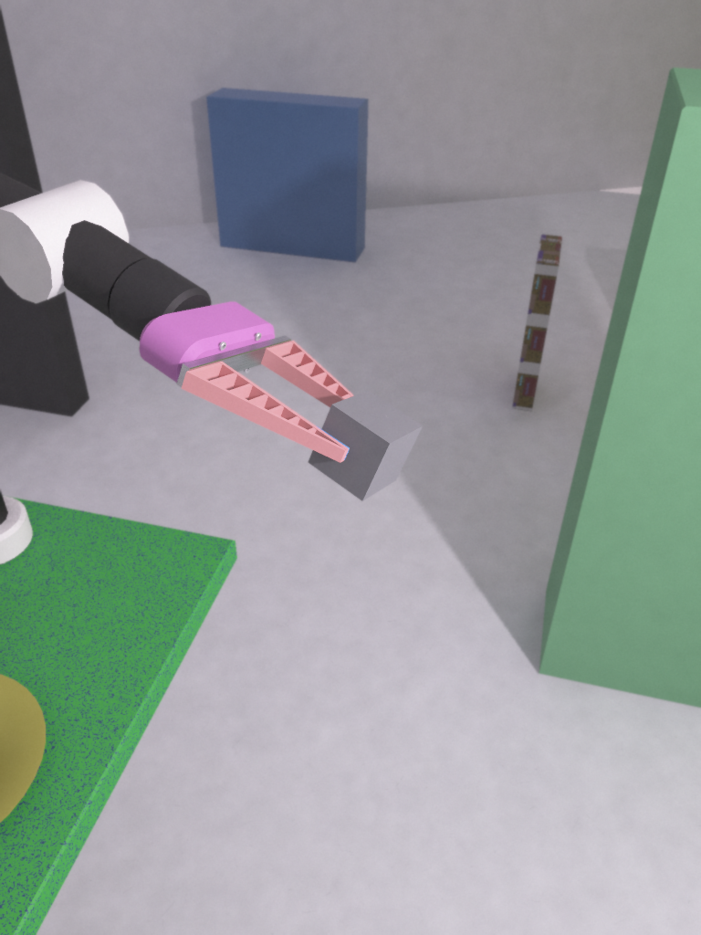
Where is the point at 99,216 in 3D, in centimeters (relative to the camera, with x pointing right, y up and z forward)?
(-16.0, 15.9, 49.8)

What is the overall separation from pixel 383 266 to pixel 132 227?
4.281ft

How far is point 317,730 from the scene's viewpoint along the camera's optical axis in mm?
1667

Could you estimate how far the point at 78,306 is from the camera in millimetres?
3226

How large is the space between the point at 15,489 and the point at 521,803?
162.5 cm

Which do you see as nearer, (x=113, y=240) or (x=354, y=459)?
(x=354, y=459)

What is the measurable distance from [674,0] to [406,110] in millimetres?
1464

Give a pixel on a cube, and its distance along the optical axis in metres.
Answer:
(368, 444), 0.412 metres

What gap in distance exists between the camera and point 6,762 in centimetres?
60.0

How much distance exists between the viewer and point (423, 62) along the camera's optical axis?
379.4 centimetres

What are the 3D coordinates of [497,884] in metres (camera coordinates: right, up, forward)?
(0.267, -0.756, 1.420)

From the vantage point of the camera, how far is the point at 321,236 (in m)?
3.572

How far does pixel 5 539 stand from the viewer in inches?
30.11

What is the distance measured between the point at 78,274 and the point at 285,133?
3.148 m

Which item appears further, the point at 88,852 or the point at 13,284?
the point at 88,852

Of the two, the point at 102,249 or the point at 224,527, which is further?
the point at 224,527

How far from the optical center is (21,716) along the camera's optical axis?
0.628 m

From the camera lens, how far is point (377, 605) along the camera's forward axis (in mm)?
1948
